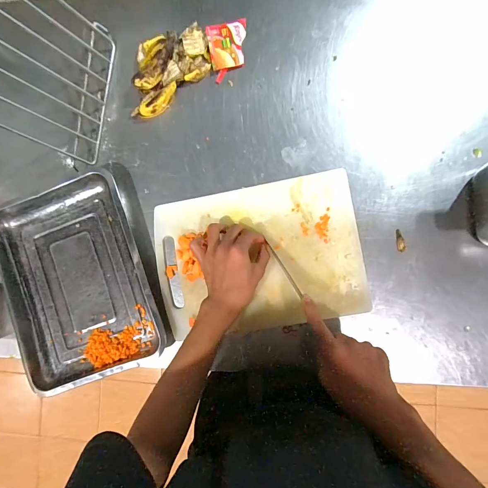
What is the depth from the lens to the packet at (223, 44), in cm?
53.2
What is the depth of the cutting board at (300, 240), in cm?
50.6
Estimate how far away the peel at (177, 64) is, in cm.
53.0
